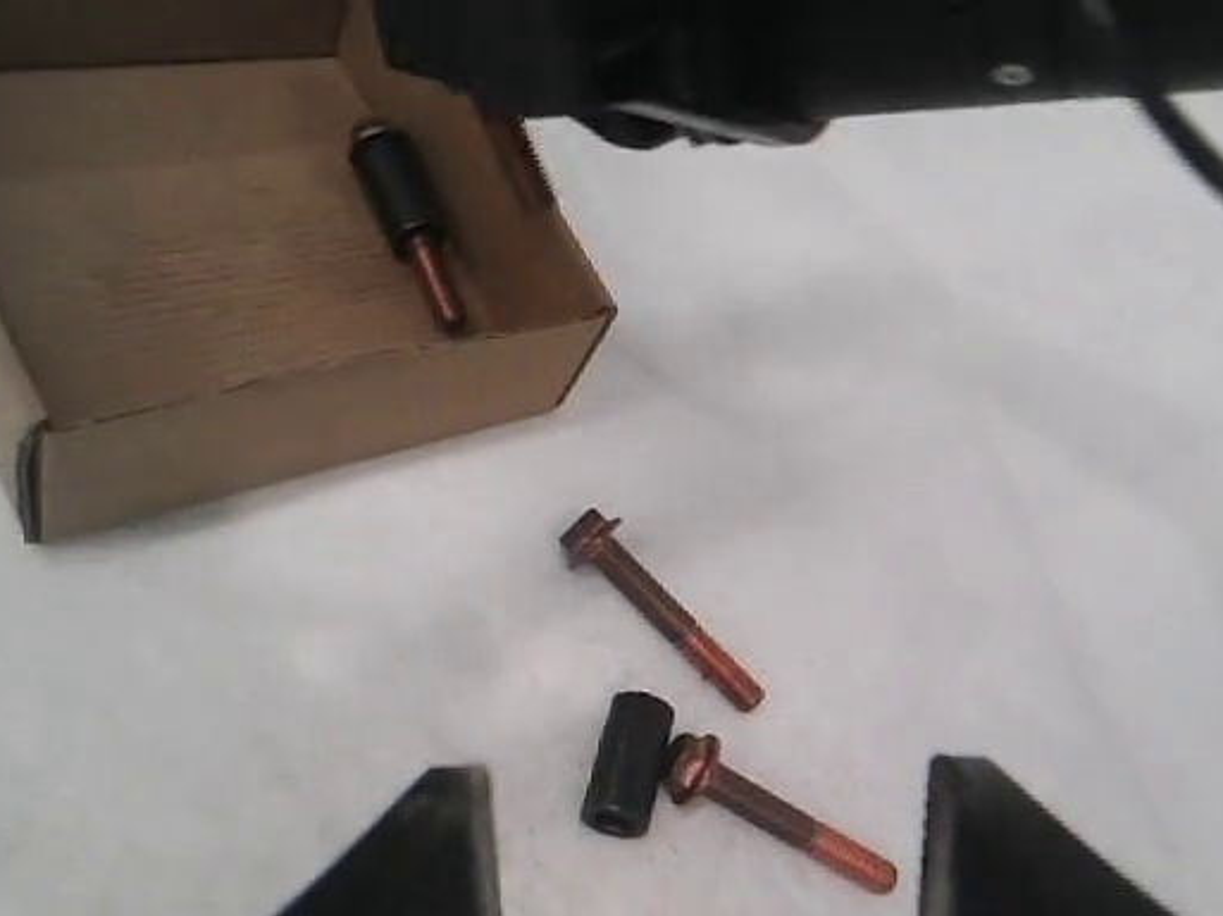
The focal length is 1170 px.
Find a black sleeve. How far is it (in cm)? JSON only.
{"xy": [625, 764], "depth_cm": 29.4}
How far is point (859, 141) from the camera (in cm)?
48.9
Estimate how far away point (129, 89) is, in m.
0.35
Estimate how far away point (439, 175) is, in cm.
36.3
